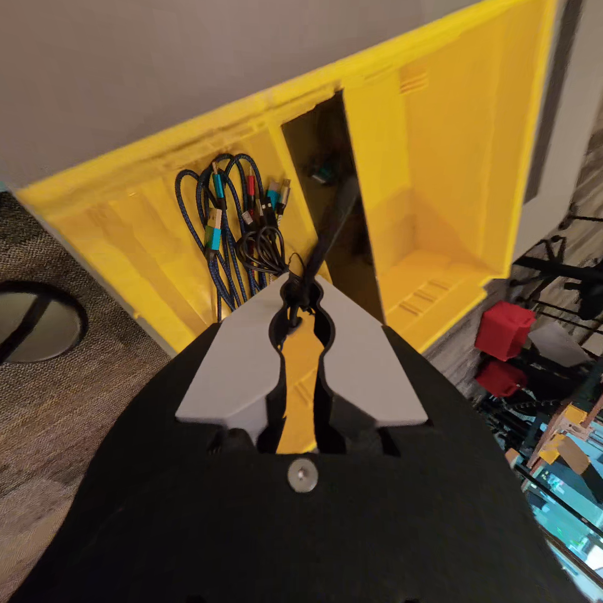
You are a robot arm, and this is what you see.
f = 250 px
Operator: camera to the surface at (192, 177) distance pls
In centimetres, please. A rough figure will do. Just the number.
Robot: 18
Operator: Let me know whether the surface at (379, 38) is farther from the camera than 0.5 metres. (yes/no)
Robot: No
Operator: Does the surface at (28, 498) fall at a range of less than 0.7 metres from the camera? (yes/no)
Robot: No
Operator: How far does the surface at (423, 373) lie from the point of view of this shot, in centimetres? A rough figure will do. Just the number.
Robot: 8
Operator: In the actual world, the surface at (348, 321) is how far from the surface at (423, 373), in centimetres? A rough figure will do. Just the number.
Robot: 3
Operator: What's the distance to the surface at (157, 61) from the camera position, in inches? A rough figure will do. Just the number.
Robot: 6
